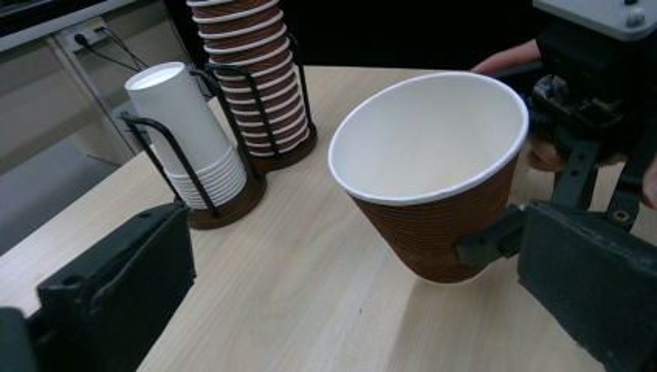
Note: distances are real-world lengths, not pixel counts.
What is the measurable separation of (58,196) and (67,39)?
2.529ft

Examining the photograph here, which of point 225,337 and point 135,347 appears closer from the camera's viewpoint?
point 135,347

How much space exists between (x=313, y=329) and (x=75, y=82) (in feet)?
5.16

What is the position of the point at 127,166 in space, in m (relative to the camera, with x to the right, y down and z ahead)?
(-0.286, -0.028, 0.476)

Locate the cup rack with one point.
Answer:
[236, 202]

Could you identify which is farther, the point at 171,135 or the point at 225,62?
the point at 225,62

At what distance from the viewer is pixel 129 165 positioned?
480 mm

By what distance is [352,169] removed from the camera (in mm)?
202

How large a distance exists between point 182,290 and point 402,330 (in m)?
0.20

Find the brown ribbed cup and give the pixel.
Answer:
(433, 186)

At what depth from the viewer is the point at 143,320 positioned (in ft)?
0.22

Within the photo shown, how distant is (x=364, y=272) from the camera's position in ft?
0.92

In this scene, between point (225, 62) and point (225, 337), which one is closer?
point (225, 337)

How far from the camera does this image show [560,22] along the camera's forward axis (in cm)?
18.2

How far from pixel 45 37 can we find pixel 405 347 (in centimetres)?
161.6

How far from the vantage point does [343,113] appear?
0.47 m

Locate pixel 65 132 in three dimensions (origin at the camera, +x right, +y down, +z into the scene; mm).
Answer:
(-1070, -219, 1358)

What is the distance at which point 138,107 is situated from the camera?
11.41 inches

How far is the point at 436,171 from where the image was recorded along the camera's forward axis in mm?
221
